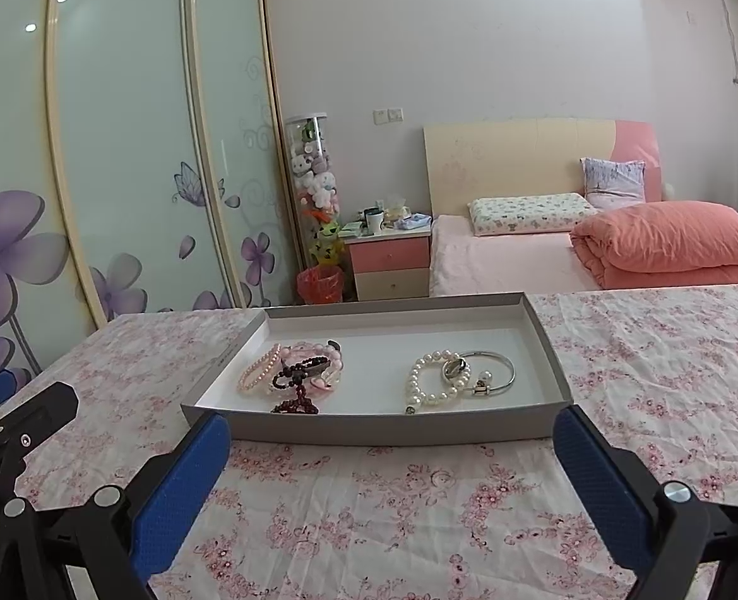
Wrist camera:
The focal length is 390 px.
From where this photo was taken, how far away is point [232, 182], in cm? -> 178.0
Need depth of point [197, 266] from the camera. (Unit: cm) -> 154.9
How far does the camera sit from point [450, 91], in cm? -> 204.0
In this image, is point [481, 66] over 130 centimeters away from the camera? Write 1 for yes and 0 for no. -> 1
